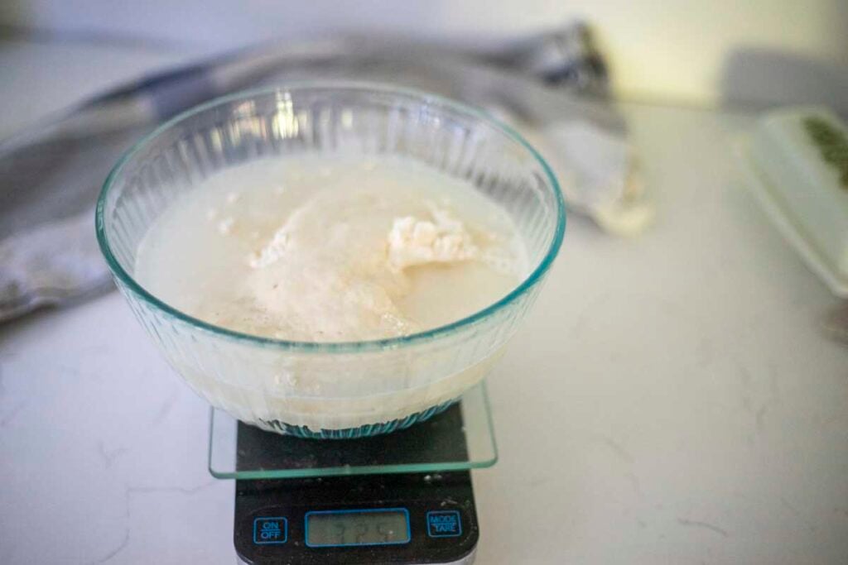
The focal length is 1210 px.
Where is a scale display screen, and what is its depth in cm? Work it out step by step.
Position in the image: (357, 527)
Edge pixels: (306, 529), (409, 525)
Size in pixels = √((409 − 306)² + (529 − 525)²) = 103 px
Actual size ≈ 5.2 cm
Distance = focal length × actual size / size in pixels = 1210 × 5.2 / 103 = 61.1 cm
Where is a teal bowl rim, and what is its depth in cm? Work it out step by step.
Position in the image: (331, 345)
Edge pixels: (98, 226), (562, 219)
Size in pixels = √((562 − 98)² + (226 − 219)²) = 464 px
Actual size ≈ 22.1 cm
Distance = focal length × actual size / size in pixels = 1210 × 22.1 / 464 = 57.6 cm
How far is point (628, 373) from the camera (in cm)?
73.3
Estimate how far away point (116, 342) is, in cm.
72.7
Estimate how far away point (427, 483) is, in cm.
62.8
